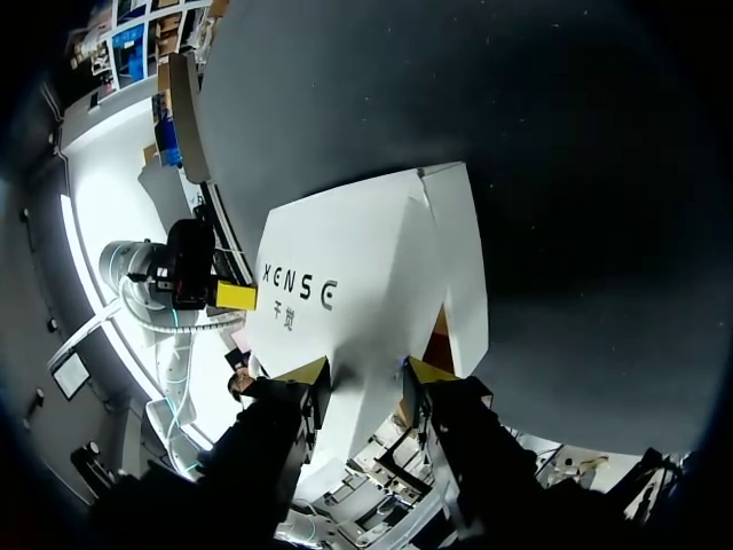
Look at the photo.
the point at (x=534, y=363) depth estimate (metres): 0.138
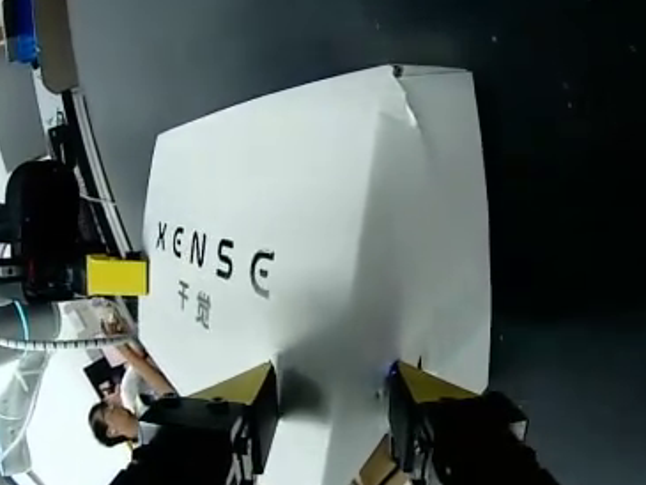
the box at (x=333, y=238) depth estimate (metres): 0.098
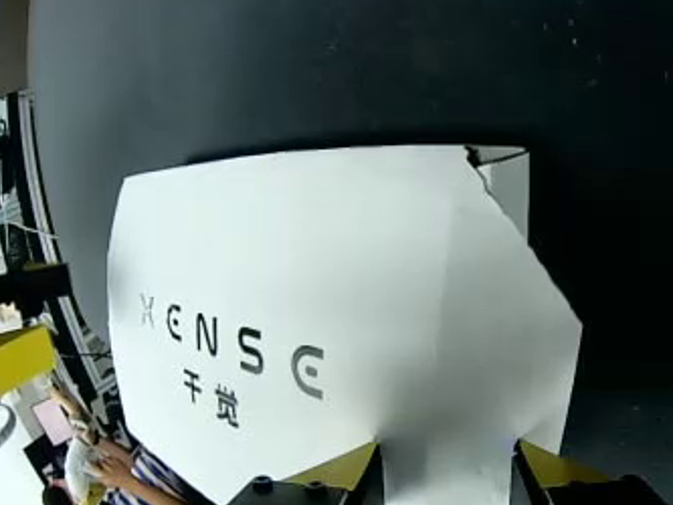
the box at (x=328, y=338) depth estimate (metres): 0.127
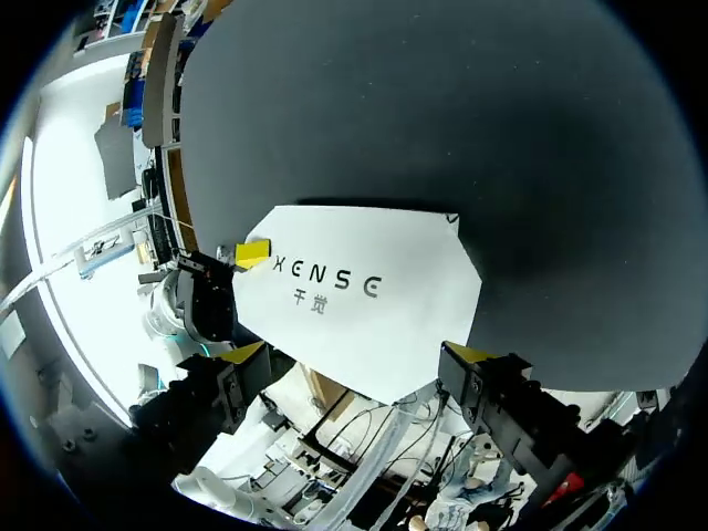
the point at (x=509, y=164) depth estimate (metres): 0.141
